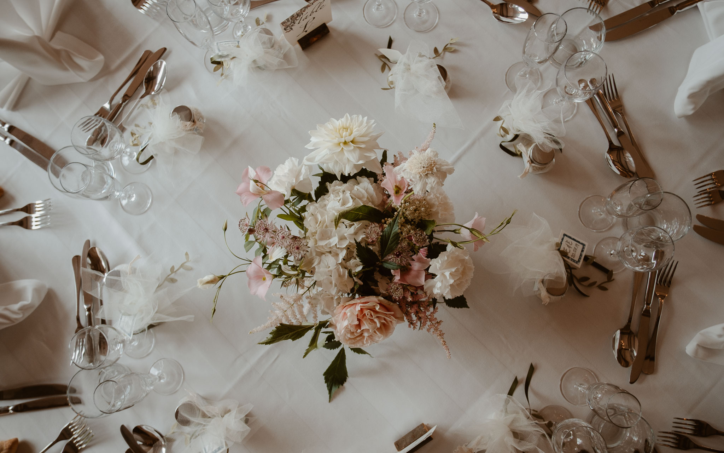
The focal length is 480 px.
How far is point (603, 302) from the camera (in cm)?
84.8
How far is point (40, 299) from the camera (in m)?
0.895
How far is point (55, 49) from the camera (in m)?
0.941
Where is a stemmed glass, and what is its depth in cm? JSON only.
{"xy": [600, 397], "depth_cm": 80.6}
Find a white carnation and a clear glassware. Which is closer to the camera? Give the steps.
White carnation: at (449, 273), depth ≈ 59.1 cm
Clear glassware: at (620, 204), depth ≈ 84.2 cm
Depths: 59.1 < 84.2
Answer: white carnation
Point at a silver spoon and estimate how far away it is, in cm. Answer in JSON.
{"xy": [625, 332], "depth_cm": 83.0}
